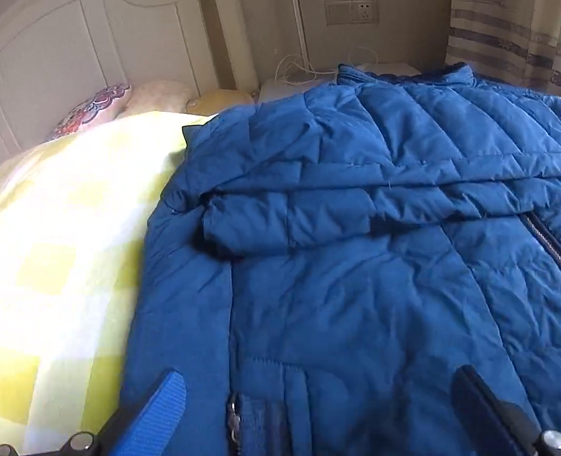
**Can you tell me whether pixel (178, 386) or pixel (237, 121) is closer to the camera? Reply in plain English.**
Pixel (178, 386), I think.

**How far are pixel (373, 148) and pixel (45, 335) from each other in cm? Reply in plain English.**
approx 28.3 centimeters

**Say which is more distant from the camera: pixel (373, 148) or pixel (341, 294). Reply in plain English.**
Pixel (373, 148).

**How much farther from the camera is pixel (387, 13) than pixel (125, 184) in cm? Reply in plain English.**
58.4 centimeters behind.

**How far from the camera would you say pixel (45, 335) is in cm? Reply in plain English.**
The camera is 20.7 centimeters from pixel (45, 335).

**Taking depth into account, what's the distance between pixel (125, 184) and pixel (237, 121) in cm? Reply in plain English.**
It comes to 15.2 centimeters.

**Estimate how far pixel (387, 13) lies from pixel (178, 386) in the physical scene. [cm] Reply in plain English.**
121.1 centimeters

